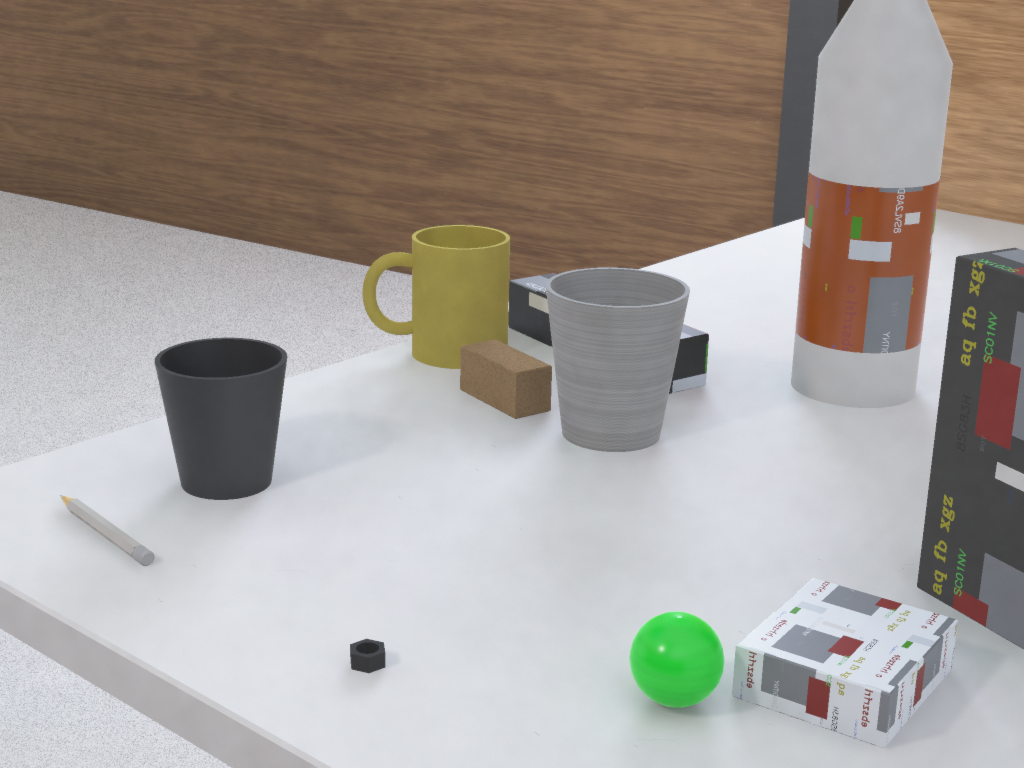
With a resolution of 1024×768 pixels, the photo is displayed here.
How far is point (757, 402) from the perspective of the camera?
110.0 cm

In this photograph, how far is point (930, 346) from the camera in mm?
1228

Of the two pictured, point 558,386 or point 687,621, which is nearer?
point 687,621

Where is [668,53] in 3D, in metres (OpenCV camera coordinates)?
(0.392, -0.828, 3.958)

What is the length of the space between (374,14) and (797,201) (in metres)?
1.38

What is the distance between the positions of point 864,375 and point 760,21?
2.87 meters

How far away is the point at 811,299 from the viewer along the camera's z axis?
1.09m

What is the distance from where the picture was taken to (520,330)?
1236 millimetres

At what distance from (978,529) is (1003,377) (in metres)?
0.08

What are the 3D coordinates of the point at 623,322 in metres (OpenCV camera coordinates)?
(0.068, -0.038, 0.965)

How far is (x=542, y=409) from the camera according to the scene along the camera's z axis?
3.509ft

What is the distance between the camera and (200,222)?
502.0cm

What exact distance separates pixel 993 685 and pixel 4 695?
193.1 centimetres

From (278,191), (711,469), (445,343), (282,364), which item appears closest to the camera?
(282,364)

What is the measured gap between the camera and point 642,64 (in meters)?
4.01

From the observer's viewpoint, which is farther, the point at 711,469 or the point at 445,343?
the point at 445,343

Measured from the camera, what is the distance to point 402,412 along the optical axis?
3.499 ft
